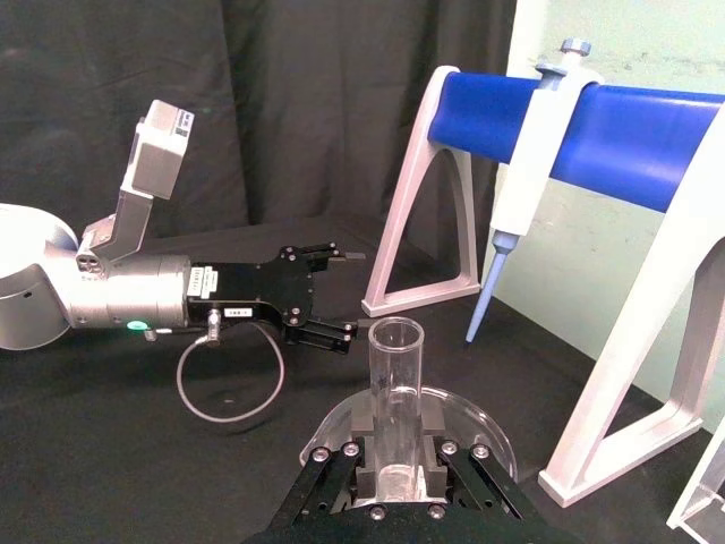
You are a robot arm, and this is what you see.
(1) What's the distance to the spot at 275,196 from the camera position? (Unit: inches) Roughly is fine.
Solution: about 31 in
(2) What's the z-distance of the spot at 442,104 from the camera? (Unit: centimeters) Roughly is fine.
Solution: about 45 cm
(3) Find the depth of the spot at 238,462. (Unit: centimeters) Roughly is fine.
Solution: about 34 cm
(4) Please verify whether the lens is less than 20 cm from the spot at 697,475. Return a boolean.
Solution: false
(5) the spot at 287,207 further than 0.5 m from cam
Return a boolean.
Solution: true
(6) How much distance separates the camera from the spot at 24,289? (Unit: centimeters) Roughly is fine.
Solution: about 30 cm
